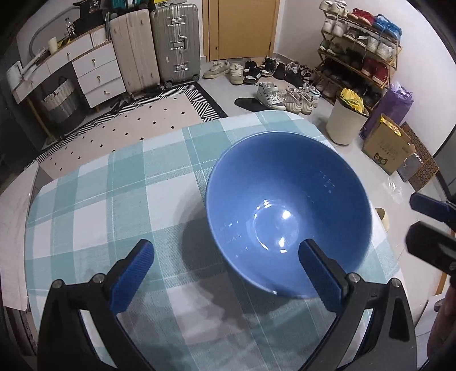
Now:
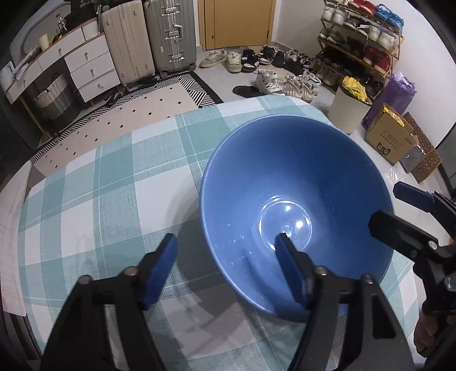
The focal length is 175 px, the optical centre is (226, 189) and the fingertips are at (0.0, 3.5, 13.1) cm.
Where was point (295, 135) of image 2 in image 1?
[290, 149]
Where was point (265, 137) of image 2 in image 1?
[263, 150]
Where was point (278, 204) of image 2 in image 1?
[271, 207]
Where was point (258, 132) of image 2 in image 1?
[256, 146]
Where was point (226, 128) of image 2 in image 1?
[227, 141]
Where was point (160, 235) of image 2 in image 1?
[168, 231]
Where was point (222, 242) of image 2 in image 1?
[227, 239]
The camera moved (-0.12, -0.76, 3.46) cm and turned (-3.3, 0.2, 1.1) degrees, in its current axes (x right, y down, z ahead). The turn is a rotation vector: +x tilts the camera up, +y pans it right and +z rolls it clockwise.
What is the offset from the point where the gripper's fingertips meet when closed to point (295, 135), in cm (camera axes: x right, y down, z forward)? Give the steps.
Same point in image 1: (290, 149)
Lens distortion: too large to triangulate
Depth by eye ≈ 15.5 cm
Right of the camera ≈ 6.8 cm
Down from the camera ≈ -5.3 cm
Offset = (right, down, depth) - fingertips = (6.8, -5.3, 15.5) - (0.0, 3.5, 13.1) = (6.8, -8.8, 2.4) cm
Would the fingertips close on that exact spot? no
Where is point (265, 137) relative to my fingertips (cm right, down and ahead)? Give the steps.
Same point in image 1: (263, 150)
Lens distortion: small
Without the rotation = (263, 150) rotated by (3.3, -0.2, -1.1) degrees = (262, 139)
Disparity in x = 262 - 265 = -3 px, too small to triangulate
Depth by eye ≈ 15.0 cm
Right of the camera ≈ 3.5 cm
Down from the camera ≈ -4.7 cm
Offset = (right, down, depth) - fingertips = (3.5, -4.7, 15.0) - (0.0, 3.5, 13.1) = (3.5, -8.2, 1.9) cm
Would the fingertips close on that exact spot? no
